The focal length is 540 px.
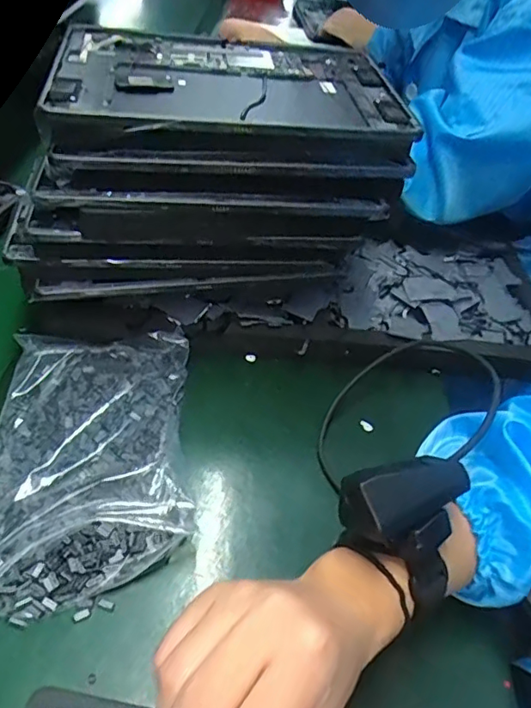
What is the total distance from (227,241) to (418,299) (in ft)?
0.733

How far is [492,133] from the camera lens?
491mm

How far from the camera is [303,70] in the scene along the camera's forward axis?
43.5 cm

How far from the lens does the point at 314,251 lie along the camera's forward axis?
0.423m

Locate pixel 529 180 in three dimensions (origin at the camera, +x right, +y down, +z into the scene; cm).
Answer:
(28.4, -18.6, 57.8)

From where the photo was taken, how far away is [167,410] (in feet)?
1.423

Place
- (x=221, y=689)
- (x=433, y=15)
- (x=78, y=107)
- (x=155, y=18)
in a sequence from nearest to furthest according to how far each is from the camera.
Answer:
(x=221, y=689) → (x=78, y=107) → (x=433, y=15) → (x=155, y=18)

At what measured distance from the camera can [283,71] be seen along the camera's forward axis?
436mm

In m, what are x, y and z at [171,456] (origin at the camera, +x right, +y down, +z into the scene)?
(-0.070, 0.076, 0.401)

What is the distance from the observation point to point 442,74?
0.567 m

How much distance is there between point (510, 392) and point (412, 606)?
1.168 ft

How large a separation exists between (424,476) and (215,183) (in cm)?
23.4

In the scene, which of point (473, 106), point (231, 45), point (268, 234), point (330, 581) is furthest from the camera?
point (473, 106)

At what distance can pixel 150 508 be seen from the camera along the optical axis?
0.369 m

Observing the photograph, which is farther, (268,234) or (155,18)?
(155,18)

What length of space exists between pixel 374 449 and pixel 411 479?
169 mm

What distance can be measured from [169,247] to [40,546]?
0.224 m

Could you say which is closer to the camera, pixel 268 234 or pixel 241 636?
pixel 241 636

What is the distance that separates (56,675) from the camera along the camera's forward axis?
310 mm

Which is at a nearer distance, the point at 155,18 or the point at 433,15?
the point at 433,15

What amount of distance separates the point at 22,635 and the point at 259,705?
0.194 m

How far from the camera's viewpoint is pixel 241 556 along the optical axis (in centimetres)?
36.6

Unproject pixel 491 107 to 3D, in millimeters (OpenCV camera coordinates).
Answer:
(209, -228, 498)
